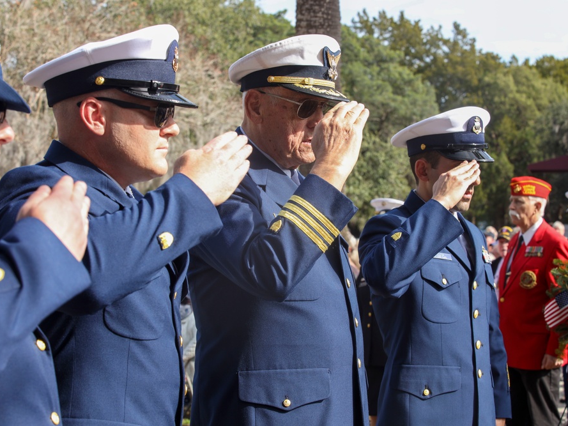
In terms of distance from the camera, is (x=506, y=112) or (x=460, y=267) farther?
(x=506, y=112)

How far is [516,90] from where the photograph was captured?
54027 mm

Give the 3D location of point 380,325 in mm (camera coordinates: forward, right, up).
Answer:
(3712, 497, -579)

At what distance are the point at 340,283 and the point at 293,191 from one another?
433 millimetres

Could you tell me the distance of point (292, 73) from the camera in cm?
288

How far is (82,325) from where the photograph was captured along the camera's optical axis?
206 centimetres

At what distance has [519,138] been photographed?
49726 millimetres

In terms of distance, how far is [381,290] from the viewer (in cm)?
318

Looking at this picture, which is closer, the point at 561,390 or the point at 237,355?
the point at 237,355

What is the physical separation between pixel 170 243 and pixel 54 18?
51.5ft

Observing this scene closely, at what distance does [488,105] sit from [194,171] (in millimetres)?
57042

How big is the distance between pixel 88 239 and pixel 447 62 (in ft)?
211

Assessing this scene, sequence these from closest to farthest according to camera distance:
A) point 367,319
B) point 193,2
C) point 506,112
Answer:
point 367,319 → point 193,2 → point 506,112

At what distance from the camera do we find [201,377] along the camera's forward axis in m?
2.67

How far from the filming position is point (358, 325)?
277cm

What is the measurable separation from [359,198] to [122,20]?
14.5m

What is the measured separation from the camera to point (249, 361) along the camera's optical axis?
2521 mm

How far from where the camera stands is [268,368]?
2.51m

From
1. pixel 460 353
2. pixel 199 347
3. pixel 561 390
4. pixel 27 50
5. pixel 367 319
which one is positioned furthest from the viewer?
pixel 27 50

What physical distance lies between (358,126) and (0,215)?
1.25 meters

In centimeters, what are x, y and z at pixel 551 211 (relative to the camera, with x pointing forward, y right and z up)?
(3990, 1482, 7)

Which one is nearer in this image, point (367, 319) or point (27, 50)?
point (367, 319)

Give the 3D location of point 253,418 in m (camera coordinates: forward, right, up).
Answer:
(2.47, -0.10, -0.70)
